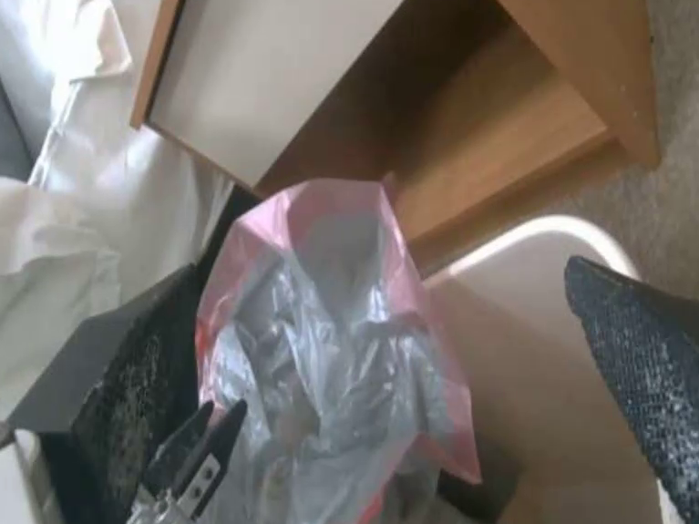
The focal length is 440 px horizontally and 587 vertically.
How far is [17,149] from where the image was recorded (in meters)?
0.660

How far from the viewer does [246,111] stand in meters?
0.501

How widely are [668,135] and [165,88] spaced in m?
0.536

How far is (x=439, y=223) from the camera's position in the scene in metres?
0.610

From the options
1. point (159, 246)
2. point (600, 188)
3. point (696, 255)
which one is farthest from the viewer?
point (159, 246)

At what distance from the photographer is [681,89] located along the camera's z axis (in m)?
0.447

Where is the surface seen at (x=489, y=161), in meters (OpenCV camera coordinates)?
(0.179, -0.096, 0.566)

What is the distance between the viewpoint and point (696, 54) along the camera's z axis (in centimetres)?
44.4

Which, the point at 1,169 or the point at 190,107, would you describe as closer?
the point at 190,107

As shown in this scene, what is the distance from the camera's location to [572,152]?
468 mm

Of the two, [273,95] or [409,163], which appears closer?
[273,95]

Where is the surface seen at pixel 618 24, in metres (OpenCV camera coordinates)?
(0.275, -0.183, 0.452)

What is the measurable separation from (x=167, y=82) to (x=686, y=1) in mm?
567

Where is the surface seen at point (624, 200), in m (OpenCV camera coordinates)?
(0.288, -0.048, 0.461)

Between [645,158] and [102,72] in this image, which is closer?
[645,158]

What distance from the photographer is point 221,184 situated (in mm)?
661

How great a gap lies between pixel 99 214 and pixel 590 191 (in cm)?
60.0

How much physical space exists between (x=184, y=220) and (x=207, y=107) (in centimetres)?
16.2

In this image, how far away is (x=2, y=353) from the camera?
17.41 inches

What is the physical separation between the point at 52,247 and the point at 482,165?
50.7 centimetres

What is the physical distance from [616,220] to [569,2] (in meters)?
0.177

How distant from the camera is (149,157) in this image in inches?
23.92

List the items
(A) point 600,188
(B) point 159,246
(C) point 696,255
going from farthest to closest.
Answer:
(B) point 159,246 → (A) point 600,188 → (C) point 696,255
